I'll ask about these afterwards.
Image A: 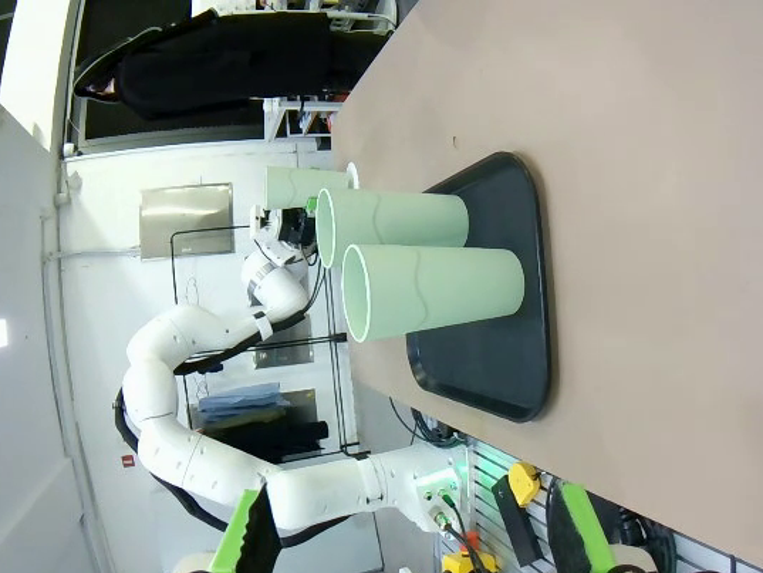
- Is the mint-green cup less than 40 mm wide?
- No
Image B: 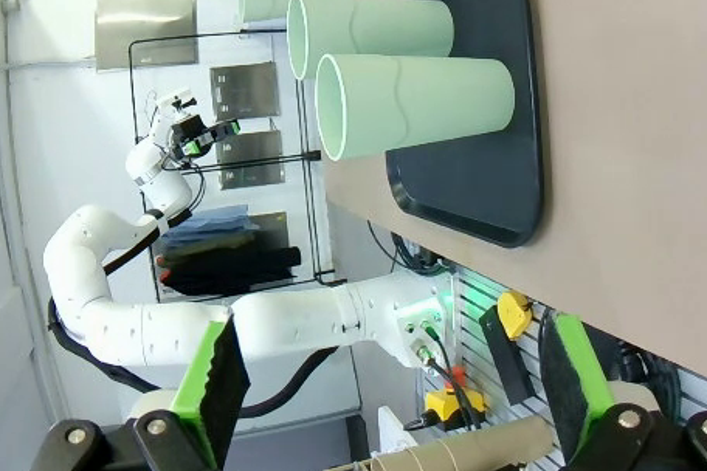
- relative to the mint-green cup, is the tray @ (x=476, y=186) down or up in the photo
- Down
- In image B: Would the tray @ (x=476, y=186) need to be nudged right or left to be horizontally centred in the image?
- Left
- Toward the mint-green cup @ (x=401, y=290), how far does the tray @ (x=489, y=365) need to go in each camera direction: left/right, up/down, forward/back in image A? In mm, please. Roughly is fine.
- Left by 96 mm, up by 65 mm, back by 134 mm
